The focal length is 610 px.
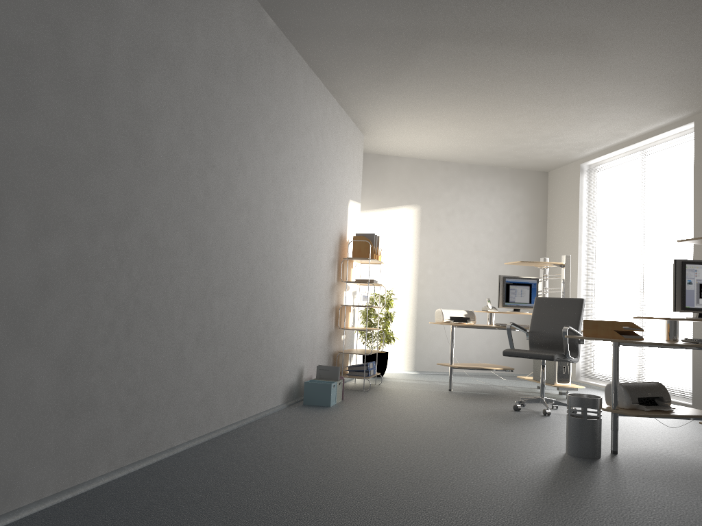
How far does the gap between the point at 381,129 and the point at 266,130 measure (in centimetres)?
294

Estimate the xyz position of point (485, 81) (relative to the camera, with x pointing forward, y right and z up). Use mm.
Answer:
(5591, 1233, 1674)

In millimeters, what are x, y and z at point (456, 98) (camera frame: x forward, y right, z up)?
(6076, 1052, 1648)

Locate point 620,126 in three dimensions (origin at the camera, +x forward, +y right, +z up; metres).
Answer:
(6.70, 2.97, 1.51)

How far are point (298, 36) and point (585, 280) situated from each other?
513cm

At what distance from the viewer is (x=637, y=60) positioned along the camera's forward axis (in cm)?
499

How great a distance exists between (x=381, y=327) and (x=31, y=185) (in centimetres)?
601

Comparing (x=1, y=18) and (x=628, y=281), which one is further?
(x=628, y=281)

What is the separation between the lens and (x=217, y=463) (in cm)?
320

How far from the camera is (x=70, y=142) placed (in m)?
2.53

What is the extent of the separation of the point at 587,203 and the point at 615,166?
0.61m

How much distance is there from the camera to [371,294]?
827cm

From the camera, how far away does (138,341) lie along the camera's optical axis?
304 centimetres

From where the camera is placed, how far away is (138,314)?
3.03m

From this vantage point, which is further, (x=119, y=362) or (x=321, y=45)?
(x=321, y=45)

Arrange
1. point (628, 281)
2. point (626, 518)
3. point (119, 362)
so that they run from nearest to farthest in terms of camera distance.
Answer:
1. point (626, 518)
2. point (119, 362)
3. point (628, 281)

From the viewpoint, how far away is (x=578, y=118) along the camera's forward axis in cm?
652

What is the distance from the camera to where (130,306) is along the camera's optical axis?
296cm

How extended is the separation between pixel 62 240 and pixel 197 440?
162 cm

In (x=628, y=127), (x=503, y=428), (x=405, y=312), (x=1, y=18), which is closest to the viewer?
(x=1, y=18)

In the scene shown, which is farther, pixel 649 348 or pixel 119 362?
pixel 649 348

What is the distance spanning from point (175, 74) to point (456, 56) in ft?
8.71

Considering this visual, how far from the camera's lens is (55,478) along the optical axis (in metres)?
2.50
